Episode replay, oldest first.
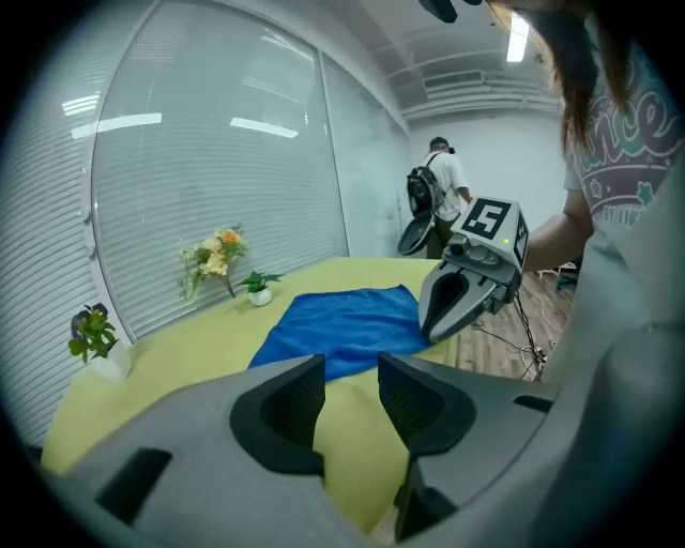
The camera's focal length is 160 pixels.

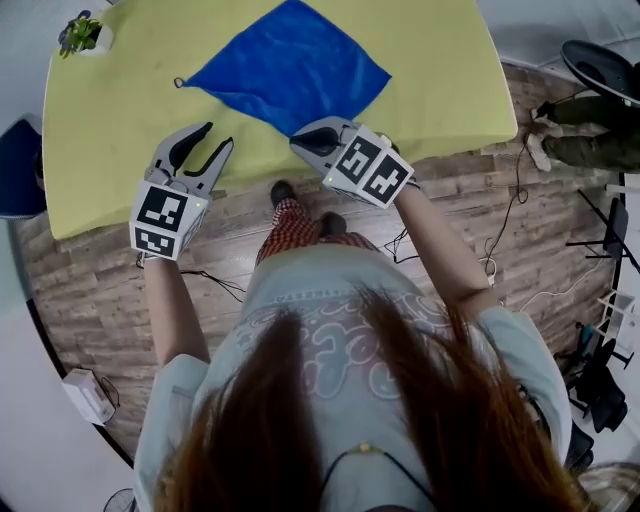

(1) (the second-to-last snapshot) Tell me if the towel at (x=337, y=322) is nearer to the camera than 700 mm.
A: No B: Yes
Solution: B
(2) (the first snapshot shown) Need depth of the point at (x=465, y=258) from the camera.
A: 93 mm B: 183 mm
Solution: B
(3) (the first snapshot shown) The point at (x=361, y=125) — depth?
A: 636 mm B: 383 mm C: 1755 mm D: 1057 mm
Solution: D
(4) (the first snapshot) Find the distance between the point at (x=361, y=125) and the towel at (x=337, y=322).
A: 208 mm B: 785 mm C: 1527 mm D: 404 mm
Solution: C
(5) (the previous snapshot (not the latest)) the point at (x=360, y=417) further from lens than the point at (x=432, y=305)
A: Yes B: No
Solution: B
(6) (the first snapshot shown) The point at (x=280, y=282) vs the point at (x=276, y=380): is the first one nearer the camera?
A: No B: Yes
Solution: A
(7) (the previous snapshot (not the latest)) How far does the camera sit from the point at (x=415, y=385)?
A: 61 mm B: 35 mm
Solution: A
